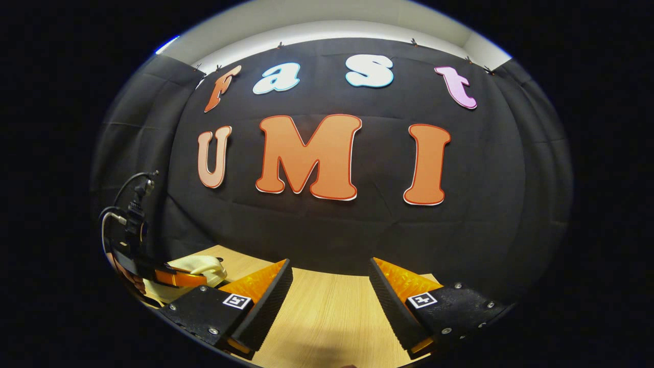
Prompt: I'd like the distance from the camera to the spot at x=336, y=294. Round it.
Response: 18 inches

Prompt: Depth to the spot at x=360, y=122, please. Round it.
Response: 18 inches

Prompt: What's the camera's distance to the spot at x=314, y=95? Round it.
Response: 20 inches

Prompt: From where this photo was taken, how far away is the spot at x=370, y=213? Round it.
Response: 20 inches

